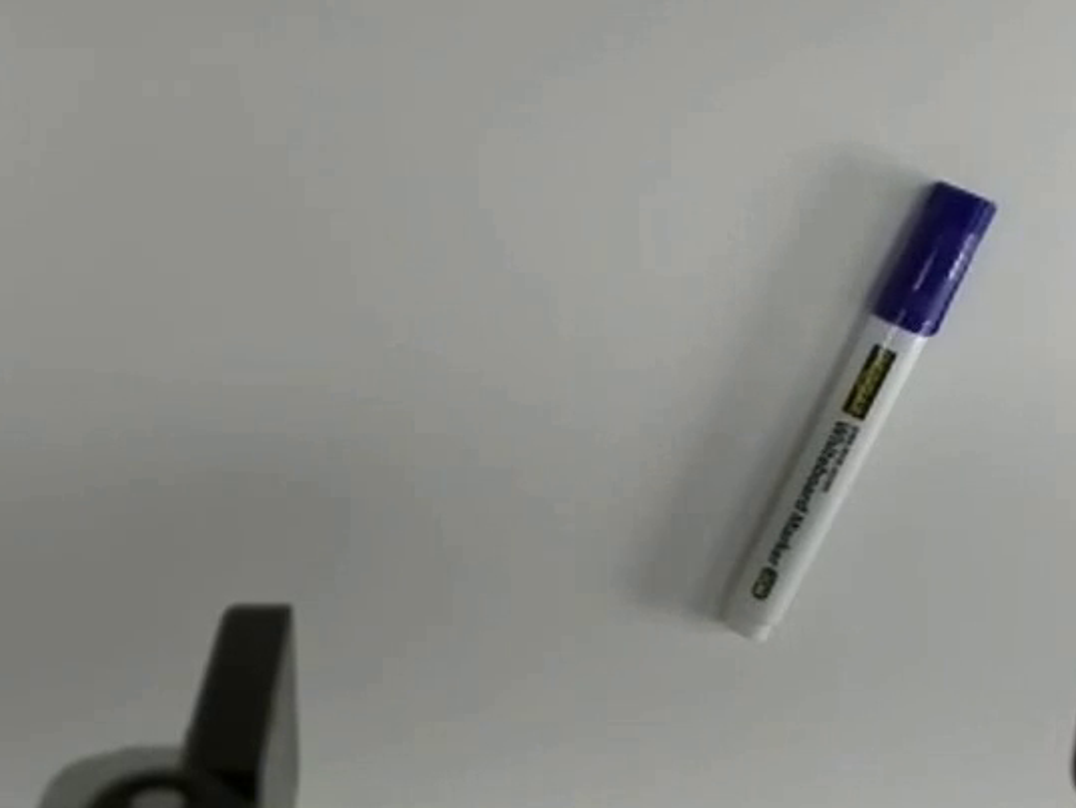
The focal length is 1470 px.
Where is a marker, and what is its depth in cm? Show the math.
Pixel: (952, 217)
Opposite edges: (744, 632), (967, 192)
Size in the image = sqrt((967 - 744)^2 + (632 - 192)^2) = 493 px
Physical size: about 13.1 cm
Depth = focal length * physical size / size in the image = 1470 * 13.1 / 493 = 39.1 cm
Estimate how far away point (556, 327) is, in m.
0.381
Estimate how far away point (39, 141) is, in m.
0.340
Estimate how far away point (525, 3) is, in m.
0.349
